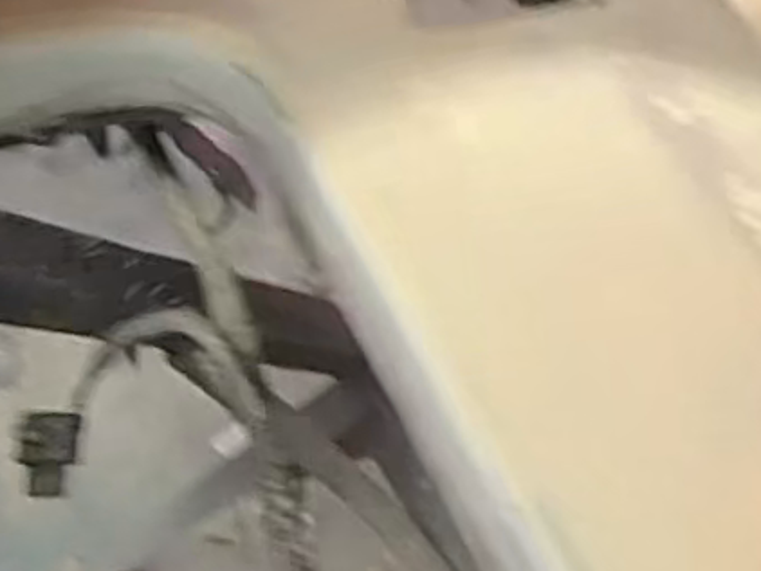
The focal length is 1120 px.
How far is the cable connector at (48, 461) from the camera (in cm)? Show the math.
Edges: (47, 411), (48, 500)
Physical size ≈ 2.5 cm
Size in the image = √((48 − 47)² + (500 − 411)²) = 89 px
Depth = focal length × physical size / size in the image = 1120 × 2.5 / 89 = 31.5 cm
